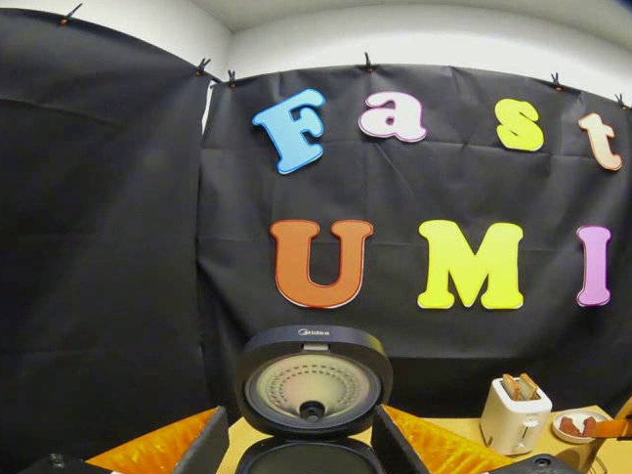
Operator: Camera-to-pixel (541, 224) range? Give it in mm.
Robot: 788
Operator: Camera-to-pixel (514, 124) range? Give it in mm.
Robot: 842
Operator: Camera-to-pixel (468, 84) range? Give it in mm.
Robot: 892
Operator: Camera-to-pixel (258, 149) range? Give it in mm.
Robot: 1023
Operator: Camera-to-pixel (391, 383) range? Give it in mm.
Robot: 357
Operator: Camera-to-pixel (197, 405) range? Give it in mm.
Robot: 859
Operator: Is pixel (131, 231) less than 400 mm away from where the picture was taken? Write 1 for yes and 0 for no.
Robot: 0
